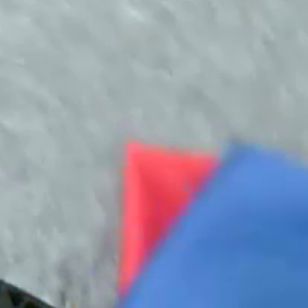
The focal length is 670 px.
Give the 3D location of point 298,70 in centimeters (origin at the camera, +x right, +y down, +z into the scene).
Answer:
(7.9, -4.6, 40.1)

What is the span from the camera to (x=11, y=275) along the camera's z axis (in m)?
0.325

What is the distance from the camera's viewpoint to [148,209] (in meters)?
0.340

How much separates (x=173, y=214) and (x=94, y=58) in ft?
0.323

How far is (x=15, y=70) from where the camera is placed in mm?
361

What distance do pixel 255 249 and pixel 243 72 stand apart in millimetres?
123

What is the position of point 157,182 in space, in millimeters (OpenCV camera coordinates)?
(2, 14, 346)

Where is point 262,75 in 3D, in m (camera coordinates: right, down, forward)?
(0.059, -0.043, 0.395)

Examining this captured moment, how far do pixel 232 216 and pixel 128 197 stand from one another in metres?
0.058

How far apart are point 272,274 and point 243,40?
0.494 ft

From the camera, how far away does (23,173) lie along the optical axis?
34.3 centimetres

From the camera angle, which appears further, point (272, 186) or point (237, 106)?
point (237, 106)

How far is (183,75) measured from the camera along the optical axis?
1.260 ft

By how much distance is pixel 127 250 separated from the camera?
335mm

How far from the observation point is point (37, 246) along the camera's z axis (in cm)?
33.3

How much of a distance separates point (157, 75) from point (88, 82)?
38 mm

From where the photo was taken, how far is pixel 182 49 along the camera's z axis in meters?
0.389

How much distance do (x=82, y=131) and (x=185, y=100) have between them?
60mm

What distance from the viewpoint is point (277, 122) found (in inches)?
15.26
